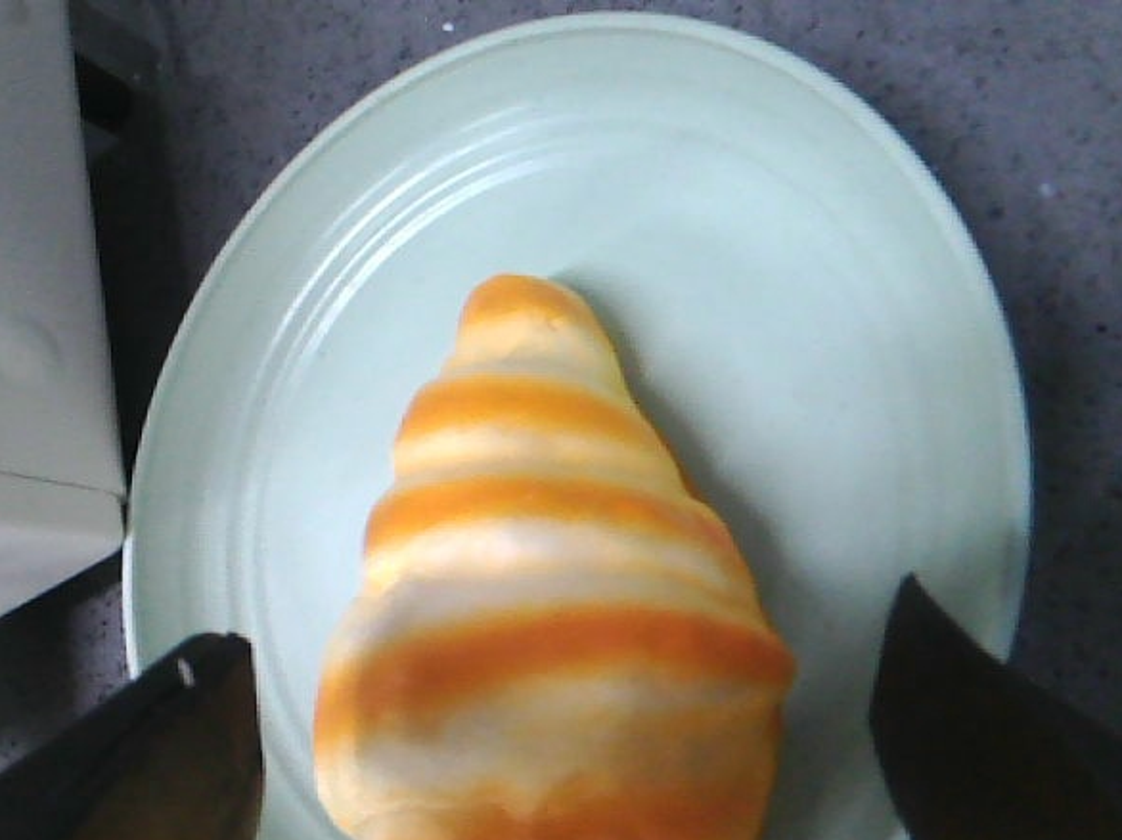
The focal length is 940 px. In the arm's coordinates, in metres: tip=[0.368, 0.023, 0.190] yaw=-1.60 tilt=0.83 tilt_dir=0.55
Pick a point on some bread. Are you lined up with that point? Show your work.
Bread: at (558, 674)
Spot straight below the gripper: (610, 697)
Offset right in the image ≈ -0.006 m
Offset up in the image ≈ 0.003 m
Image right, in the arm's axes = (cos(yaw), sin(yaw)) = (cos(-1.60), sin(-1.60)) = (-0.029, -1.000)
Image up, in the arm's axes = (-sin(yaw), cos(yaw)) = (1.000, -0.029)
Move = offset right · image right + offset up · image up = -0.006 · (-0.029, -1.000) + 0.003 · (1.000, -0.029) = (0.003, 0.006) m
New position = tip + move = (0.368, 0.023) + (0.003, 0.006) = (0.371, 0.029) m
Length of the move = √(0.003² + 0.006²) = 0.007 m
Lined up (within 0.02 m)? 0.007 < 0.02, so yes
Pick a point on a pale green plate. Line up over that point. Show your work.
Pale green plate: at (784, 276)
Spot straight below the gripper: (610, 697)
Offset right in the image ≈ 0.015 m
Offset up in the image ≈ 0.080 m
Image right, in the arm's axes = (cos(yaw), sin(yaw)) = (cos(-1.60), sin(-1.60)) = (-0.029, -1.000)
Image up, in the arm's axes = (-sin(yaw), cos(yaw)) = (1.000, -0.029)
Move = offset right · image right + offset up · image up = 0.015 · (-0.029, -1.000) + 0.080 · (1.000, -0.029) = (0.080, -0.017) m
New position = tip + move = (0.368, 0.023) + (0.080, -0.017) = (0.448, 0.006) m
Length of the move = √(0.080² + (-0.017)²) = 0.082 m
Lined up before the move (within 0.02 m)? 0.082 ≥ 0.02, so no
